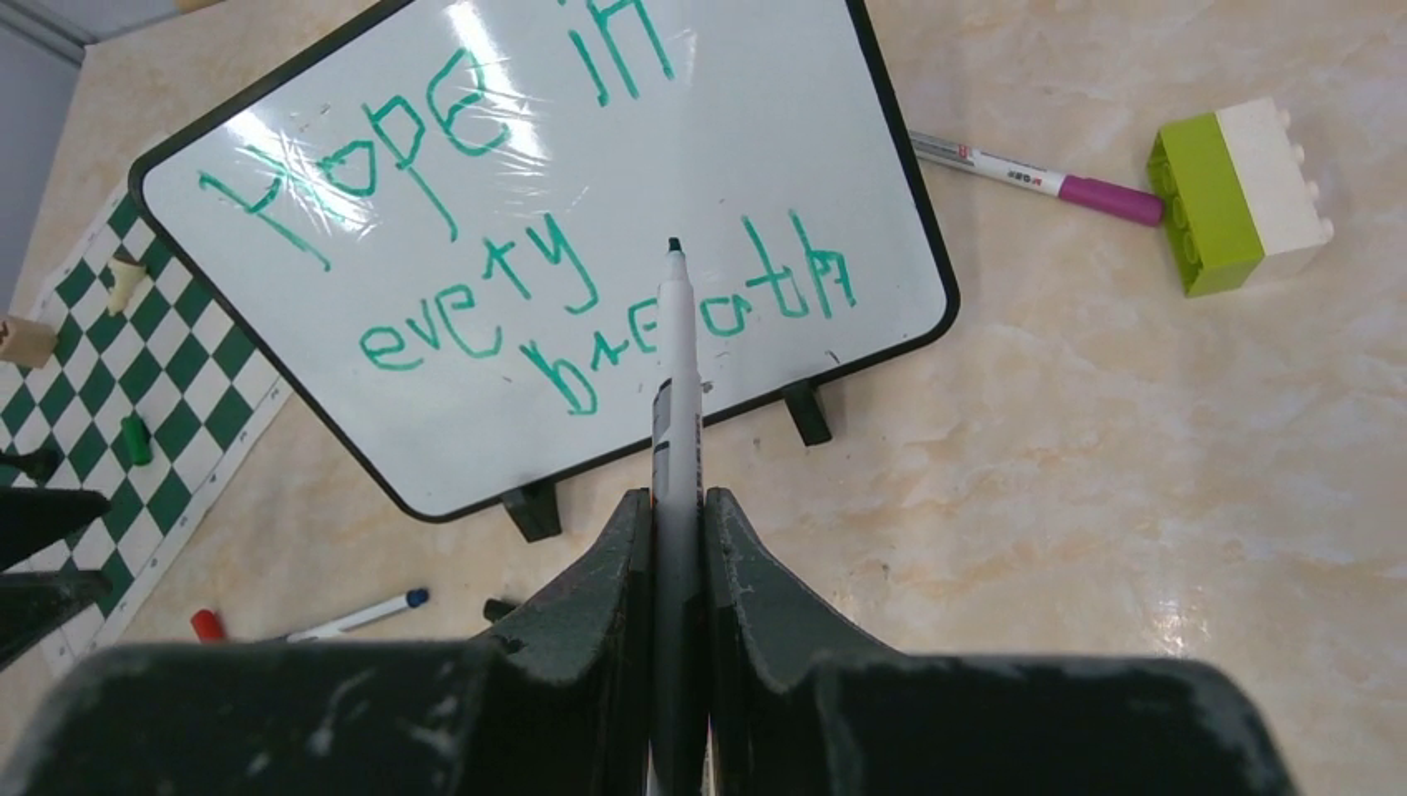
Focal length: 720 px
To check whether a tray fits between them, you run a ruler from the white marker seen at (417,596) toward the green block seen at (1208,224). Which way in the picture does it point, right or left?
right
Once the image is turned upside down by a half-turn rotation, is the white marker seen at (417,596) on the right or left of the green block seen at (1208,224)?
right
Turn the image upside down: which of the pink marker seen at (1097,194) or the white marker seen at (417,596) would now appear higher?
the white marker
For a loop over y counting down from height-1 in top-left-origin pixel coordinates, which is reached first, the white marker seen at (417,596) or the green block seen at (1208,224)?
the white marker
